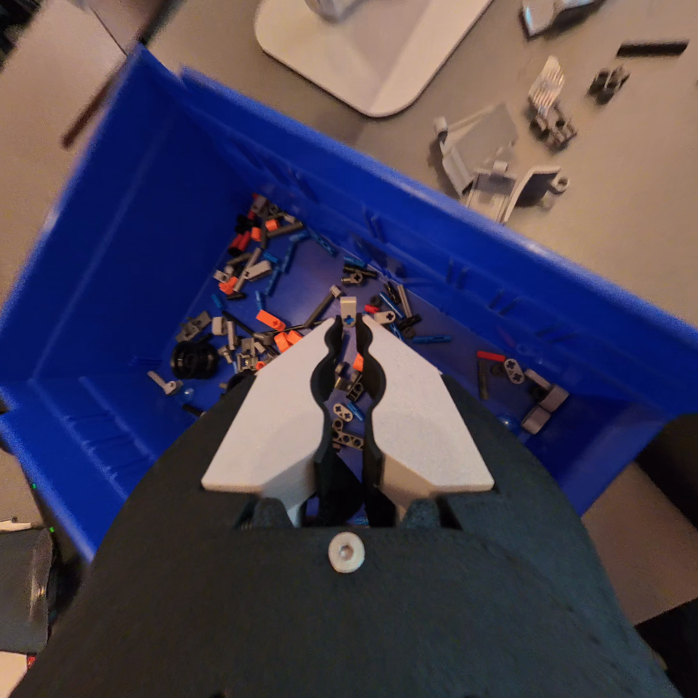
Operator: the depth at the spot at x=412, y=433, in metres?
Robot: It's about 0.08 metres away.
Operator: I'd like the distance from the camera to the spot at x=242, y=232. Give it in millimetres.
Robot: Its depth is about 238 millimetres.
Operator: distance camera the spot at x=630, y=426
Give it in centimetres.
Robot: Estimated at 12 centimetres.
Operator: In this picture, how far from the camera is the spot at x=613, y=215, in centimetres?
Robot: Roughly 17 centimetres.
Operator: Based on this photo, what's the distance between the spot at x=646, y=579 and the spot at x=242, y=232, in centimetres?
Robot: Roughly 34 centimetres.
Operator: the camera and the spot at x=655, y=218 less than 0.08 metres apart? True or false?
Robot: False.
